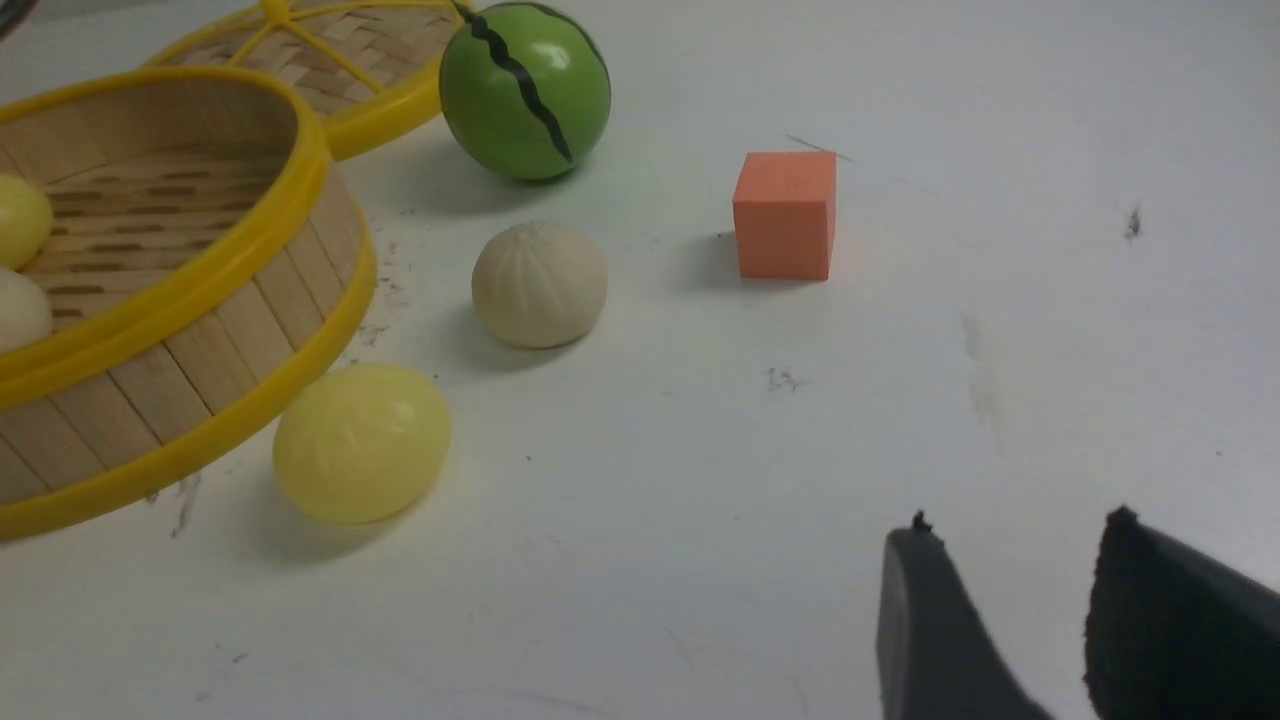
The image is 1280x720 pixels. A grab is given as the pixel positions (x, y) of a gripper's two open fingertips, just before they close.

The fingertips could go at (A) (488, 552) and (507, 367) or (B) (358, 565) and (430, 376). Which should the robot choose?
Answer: B

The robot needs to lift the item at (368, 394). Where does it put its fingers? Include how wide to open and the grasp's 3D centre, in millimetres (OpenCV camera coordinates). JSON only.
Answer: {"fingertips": [[263, 526], [483, 405]], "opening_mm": 79, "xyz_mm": [-94, 29, 303]}

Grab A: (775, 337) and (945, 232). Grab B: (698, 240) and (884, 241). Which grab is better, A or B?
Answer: B

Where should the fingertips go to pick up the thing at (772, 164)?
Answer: [[718, 234], [865, 236]]

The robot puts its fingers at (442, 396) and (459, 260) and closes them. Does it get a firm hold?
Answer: No

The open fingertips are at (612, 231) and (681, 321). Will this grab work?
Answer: No

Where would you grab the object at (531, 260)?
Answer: [[444, 319], [648, 294]]

